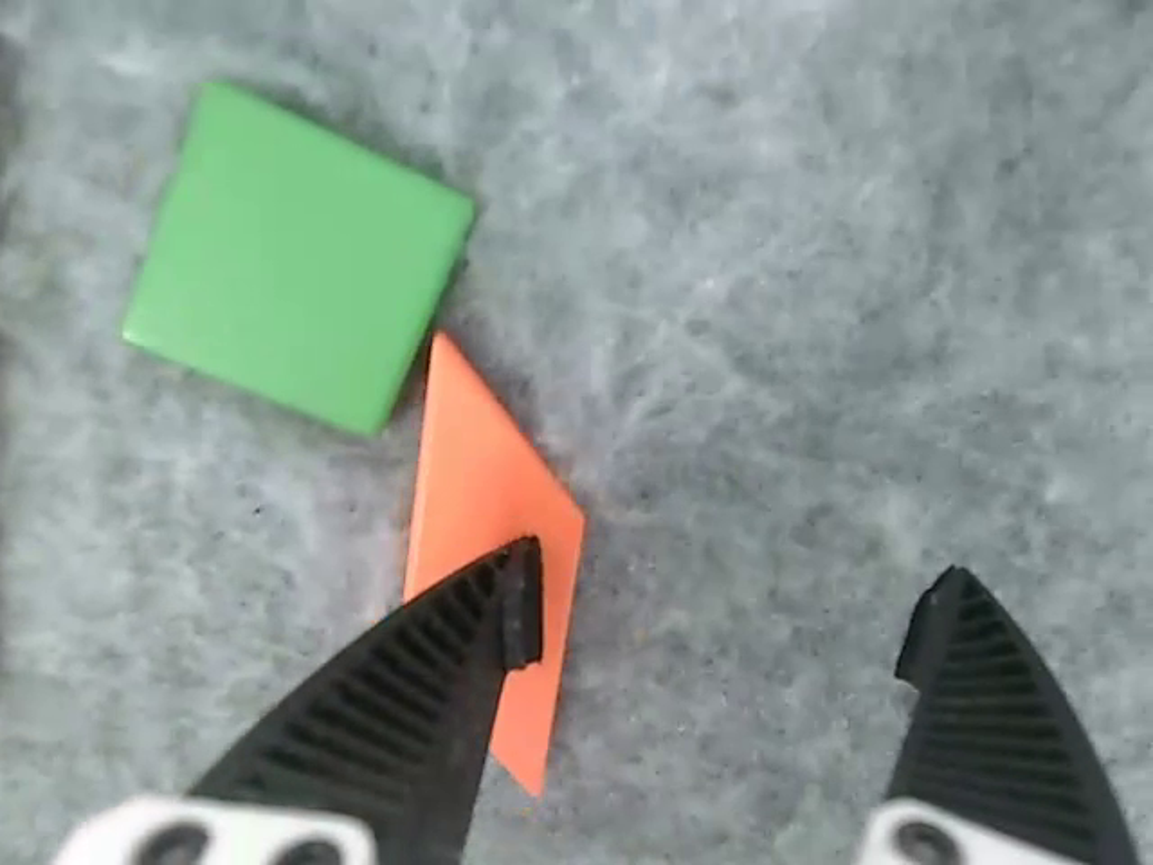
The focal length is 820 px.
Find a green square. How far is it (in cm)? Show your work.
Location: (298, 269)
Opposite edges: (240, 387), (344, 139)
Apparent span = √((344 − 240)² + (387 − 139)²) = 269 px
Actual span ≈ 3.6 cm
Distance = focal length × actual span / apparent span = 820 × 3.6 / 269 = 11.0 cm
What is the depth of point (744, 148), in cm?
11.8
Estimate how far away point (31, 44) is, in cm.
10.6
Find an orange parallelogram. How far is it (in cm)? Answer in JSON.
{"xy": [487, 487], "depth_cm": 12.4}
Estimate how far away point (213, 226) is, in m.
0.107
